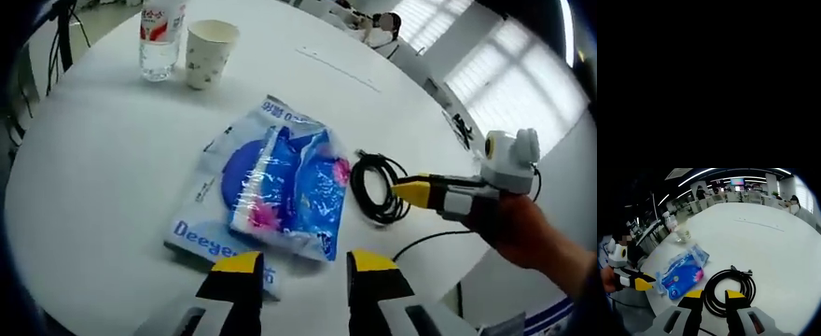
### What's the camera depth reading for the packets near (x=683, y=276) in metres? Answer in a sentence.
Relative to the camera, the packets near (x=683, y=276) sits at a depth of 0.191 m.

### Depth order question: does the spot at (x=741, y=226) come after the spot at (x=751, y=287) going away from the camera? Return a boolean.
true

### Is the bottle near (x=669, y=221) nearer the camera than the spot at (x=721, y=317) is? Return a boolean.
false

